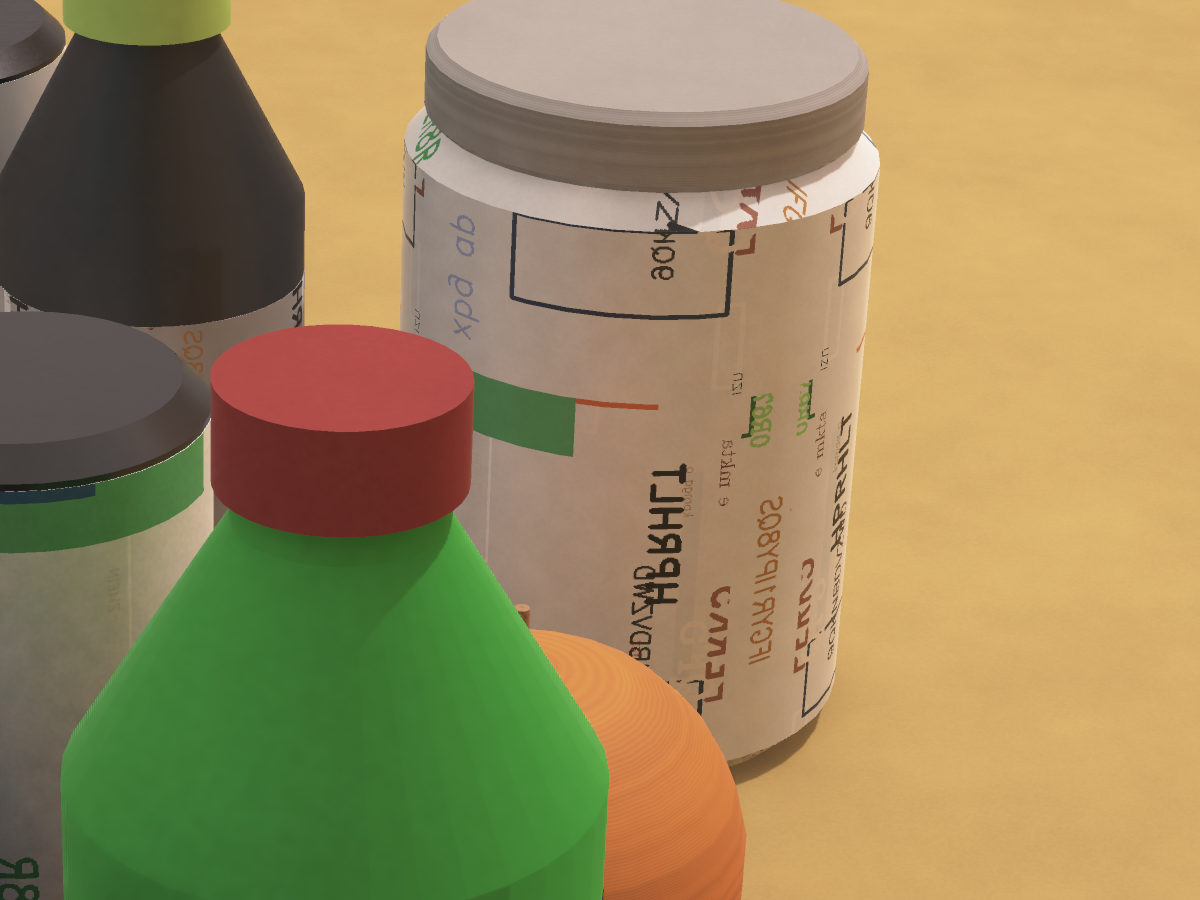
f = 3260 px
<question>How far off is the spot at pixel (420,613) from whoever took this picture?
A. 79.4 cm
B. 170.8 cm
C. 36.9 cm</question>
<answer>C</answer>
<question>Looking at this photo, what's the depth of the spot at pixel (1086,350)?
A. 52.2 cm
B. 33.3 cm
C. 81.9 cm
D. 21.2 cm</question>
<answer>C</answer>
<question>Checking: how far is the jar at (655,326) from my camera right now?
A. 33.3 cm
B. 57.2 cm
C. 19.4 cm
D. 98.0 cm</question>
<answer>B</answer>
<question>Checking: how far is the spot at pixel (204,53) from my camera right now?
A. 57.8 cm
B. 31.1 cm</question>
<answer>A</answer>
